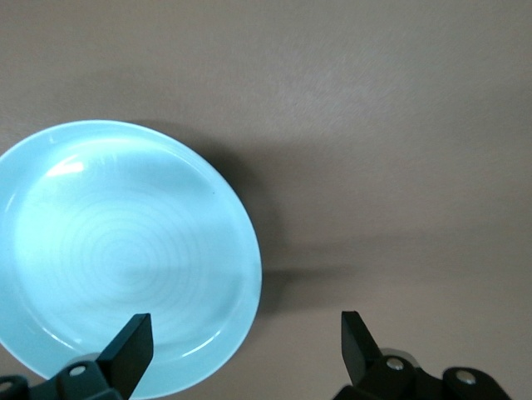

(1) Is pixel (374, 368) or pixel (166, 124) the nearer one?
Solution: pixel (374, 368)
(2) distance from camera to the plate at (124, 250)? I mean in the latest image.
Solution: approximately 21.8 centimetres
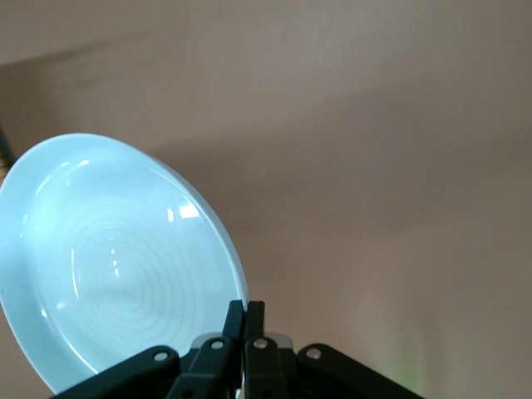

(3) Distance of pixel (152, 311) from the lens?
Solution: approximately 19.0 centimetres
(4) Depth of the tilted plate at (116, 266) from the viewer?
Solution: approximately 18.6 centimetres
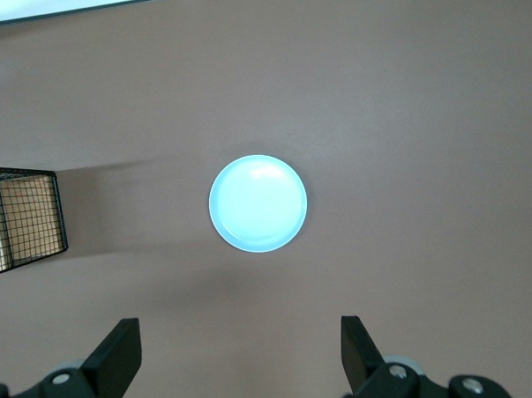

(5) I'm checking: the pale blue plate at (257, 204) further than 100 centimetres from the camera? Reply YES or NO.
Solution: NO
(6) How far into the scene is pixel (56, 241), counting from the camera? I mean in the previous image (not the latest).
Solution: approximately 18.8 centimetres
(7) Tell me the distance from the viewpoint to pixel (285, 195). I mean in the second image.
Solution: approximately 46.1 centimetres
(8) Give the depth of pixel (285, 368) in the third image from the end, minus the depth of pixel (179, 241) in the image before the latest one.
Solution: 6.5 centimetres
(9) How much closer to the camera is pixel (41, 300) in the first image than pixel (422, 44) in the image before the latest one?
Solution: 16.7 centimetres
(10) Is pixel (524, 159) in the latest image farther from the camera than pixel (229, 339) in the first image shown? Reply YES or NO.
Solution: YES
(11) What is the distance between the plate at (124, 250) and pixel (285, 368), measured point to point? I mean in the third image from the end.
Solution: approximately 14.4 centimetres
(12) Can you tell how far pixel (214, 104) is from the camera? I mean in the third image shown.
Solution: approximately 65.5 centimetres
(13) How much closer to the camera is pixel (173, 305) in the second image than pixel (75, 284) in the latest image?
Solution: 49.1 centimetres
